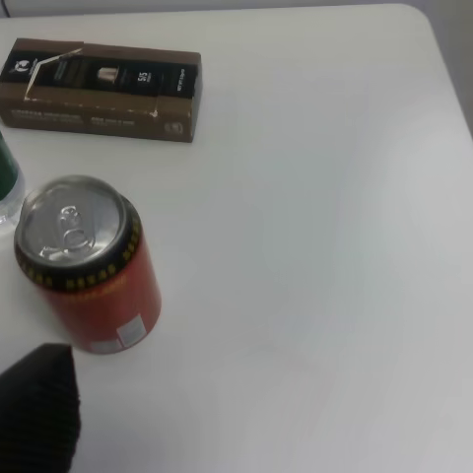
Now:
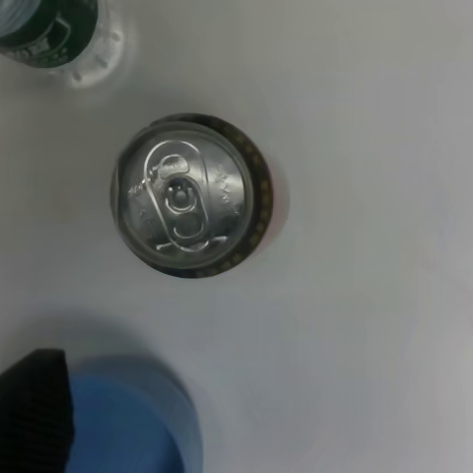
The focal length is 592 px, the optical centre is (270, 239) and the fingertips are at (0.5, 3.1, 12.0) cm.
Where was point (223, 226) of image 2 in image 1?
[101, 239]
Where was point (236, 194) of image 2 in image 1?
[113, 220]
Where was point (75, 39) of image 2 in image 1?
out of view
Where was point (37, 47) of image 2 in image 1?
out of view
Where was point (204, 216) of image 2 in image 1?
[88, 232]
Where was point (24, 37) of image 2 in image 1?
out of view
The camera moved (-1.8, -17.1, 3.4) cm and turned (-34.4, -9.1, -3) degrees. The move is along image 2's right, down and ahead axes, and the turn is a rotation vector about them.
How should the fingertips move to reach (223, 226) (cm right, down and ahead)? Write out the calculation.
In image 1: (101, 239)
Lens distortion: small
Without the rotation = (101, 239) rotated by (34.4, 9.1, 3) degrees = (188, -168)
Disparity in y = -168 − 226 = -394 px
Pixels from centre = -168 − 239 = -407 px
Depth = (focal length × move down − pixels from centre × move ahead) ÷ disparity = (592 × (-17.1) − (-407) × 3.4) ÷ (-394) = (-10123.2 − (-1383.8)) ÷ (-394) = -8739.4 ÷ (-394) = 22.2 cm
Right of the camera = (x − centre x) × depth ÷ focal length = (223 − 270) × 22.2 ÷ 592 = -1.8 cm
Down from the camera = (y − centre y) × depth ÷ focal length = (226 − 239) × 22.2 ÷ 592 = -0.5 cm
From the fingertips = (right, down, depth) − fingertips = (-1.8, -0.5, 22.2) − (0.5, 3.1, 12.0) = (-2.3, -3.6, 10.2) cm
Would closing now pinch that exact spot? no
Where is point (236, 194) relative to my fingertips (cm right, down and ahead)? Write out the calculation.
In image 1: (113, 220)
Lens distortion: small
Without the rotation = (113, 220) rotated by (34.4, 9.1, 3) degrees = (200, -196)
Disparity in y = -196 − 194 = -390 px
Pixels from centre = -196 − 239 = -435 px
Depth = (focal length × move down − pixels from centre × move ahead) ÷ disparity = (592 × (-17.1) − (-435) × 3.4) ÷ (-390) = (-10123.2 − (-1479)) ÷ (-390) = -8644.2 ÷ (-390) = 22.2 cm
Right of the camera = (x − centre x) × depth ÷ focal length = (236 − 270) × 22.2 ÷ 592 = -1.3 cm
Down from the camera = (y − centre y) × depth ÷ focal length = (194 − 239) × 22.2 ÷ 592 = -1.7 cm
From the fingertips = (right, down, depth) − fingertips = (-1.3, -1.7, 22.2) − (0.5, 3.1, 12.0) = (-1.8, -4.8, 10.2) cm
Would closing now pinch that exact spot? no
